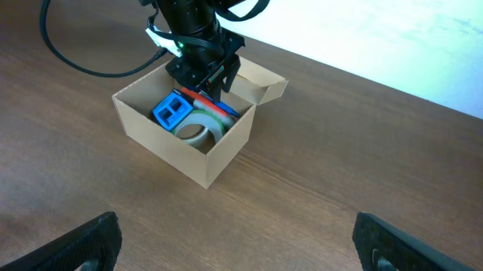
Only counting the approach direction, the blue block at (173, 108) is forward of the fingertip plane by 31.3 cm.
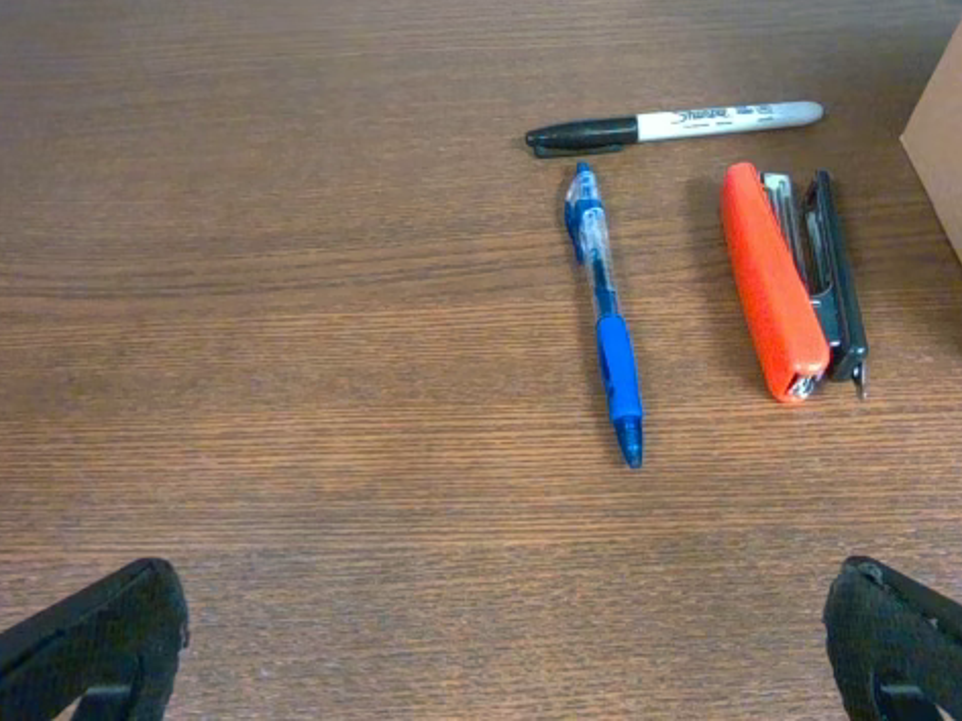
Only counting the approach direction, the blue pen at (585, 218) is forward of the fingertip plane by 19.7 cm.
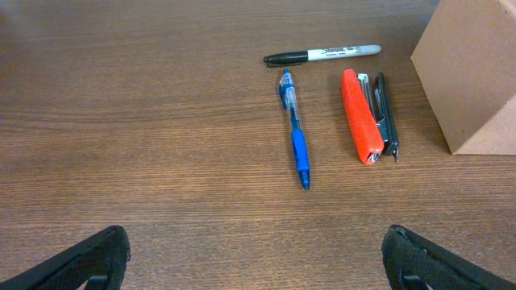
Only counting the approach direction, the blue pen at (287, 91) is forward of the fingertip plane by 19.8 cm.
